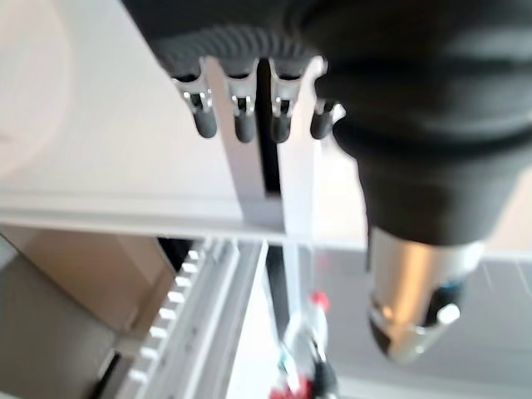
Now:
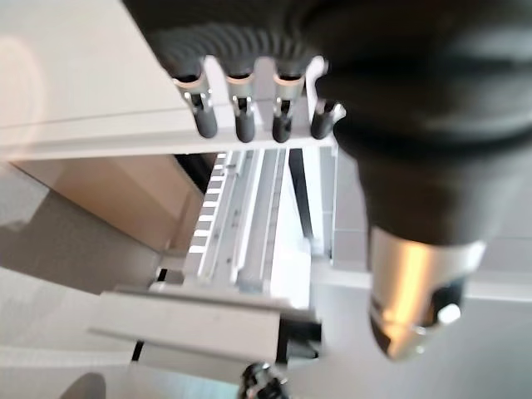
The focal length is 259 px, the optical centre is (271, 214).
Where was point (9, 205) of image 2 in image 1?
out of view
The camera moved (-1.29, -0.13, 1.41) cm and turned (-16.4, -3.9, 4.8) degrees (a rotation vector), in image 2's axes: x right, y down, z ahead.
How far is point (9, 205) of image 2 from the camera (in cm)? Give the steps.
Same point in image 1: out of view, so can't triangulate
Depth ≈ 74.6 cm
